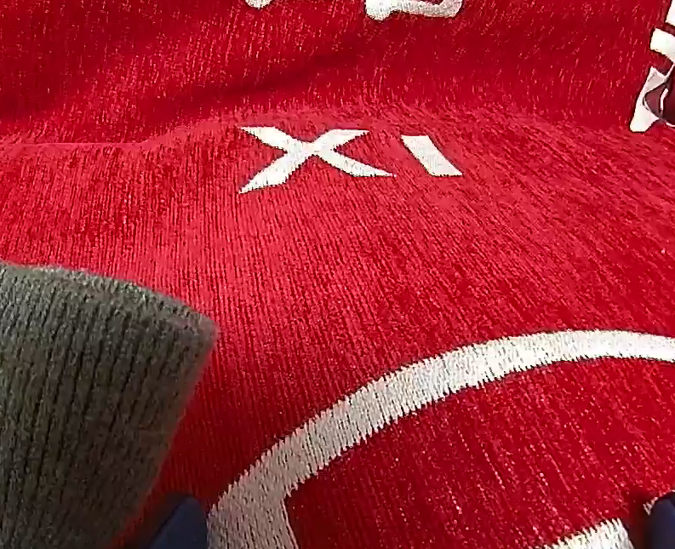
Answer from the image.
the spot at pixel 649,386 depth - 13.7cm
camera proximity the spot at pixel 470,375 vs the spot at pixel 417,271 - the spot at pixel 470,375
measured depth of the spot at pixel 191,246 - 18.5cm
